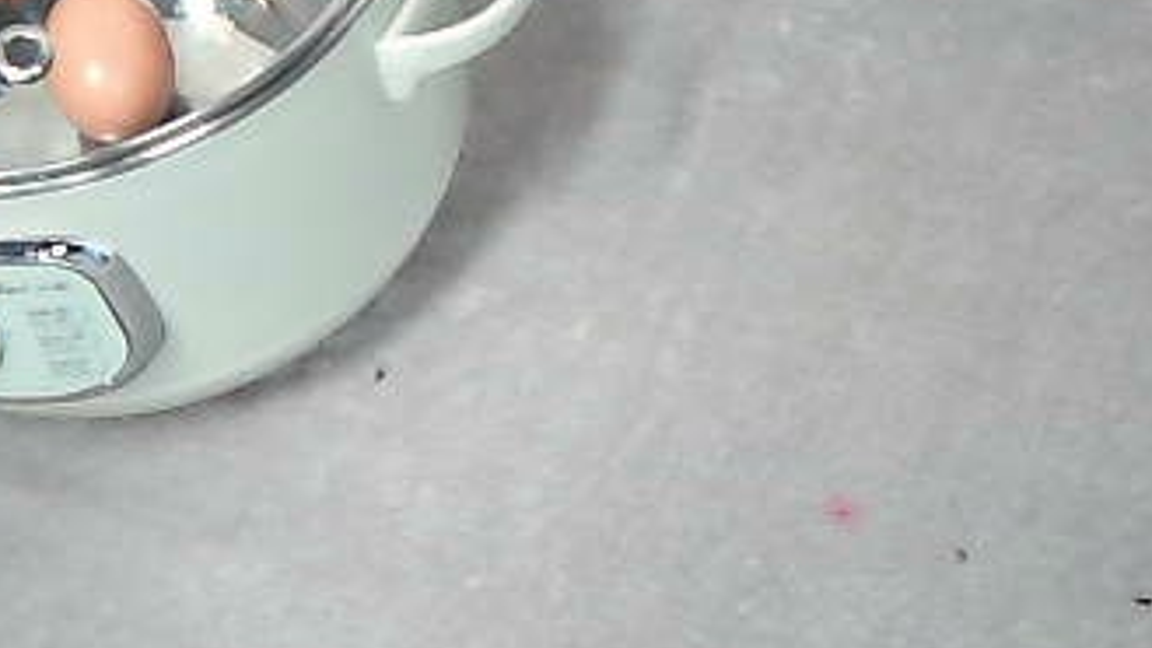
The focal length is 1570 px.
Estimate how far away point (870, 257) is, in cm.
53.4
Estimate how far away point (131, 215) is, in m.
0.427
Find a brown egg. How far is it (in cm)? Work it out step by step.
Location: (110, 75)
Edges: (54, 61), (173, 61)
Size in pixels = 173 - 54 = 119 px
Actual size ≈ 3.8 cm
Depth = focal length · actual size / size in pixels = 1570 · 3.8 / 119 = 50.1 cm
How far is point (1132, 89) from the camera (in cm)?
55.5
